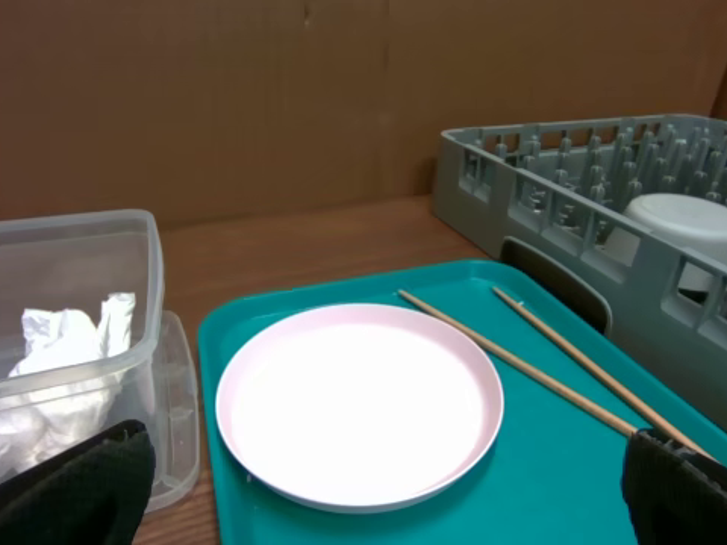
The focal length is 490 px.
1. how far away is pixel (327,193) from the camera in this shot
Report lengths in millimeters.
648 millimeters
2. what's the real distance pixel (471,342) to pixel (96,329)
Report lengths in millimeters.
264 millimeters
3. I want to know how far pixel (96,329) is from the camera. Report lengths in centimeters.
34.5 centimeters
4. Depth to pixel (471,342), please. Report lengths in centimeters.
36.3 centimeters
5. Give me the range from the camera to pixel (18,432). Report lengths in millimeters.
256 millimeters
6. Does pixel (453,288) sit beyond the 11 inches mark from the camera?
yes
